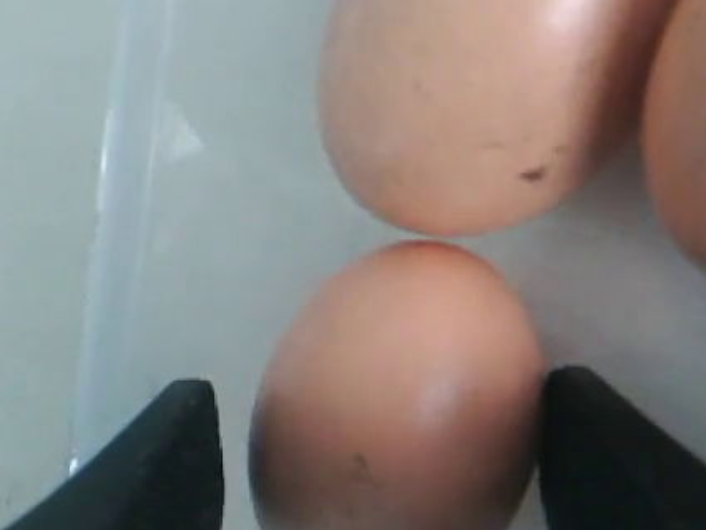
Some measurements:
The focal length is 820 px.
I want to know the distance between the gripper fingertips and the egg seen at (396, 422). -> About 0.9 inches from the egg seen at (396, 422).
